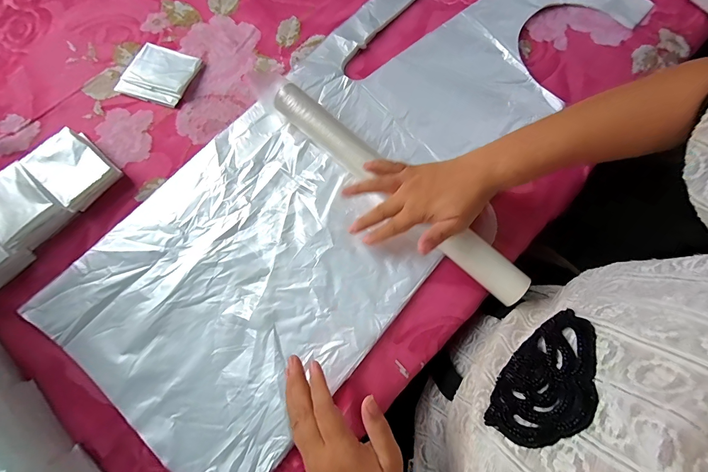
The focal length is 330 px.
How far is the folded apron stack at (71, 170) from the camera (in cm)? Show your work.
Endpoints: (43, 142), (99, 197)
Real size ≈ 9.4 cm
Apparent size = sqrt((99 - 43)^2 + (197 - 142)^2) = 78 px
Depth = focal length * real size / apparent size = 330 * 9.4 / 78 = 39.8 cm
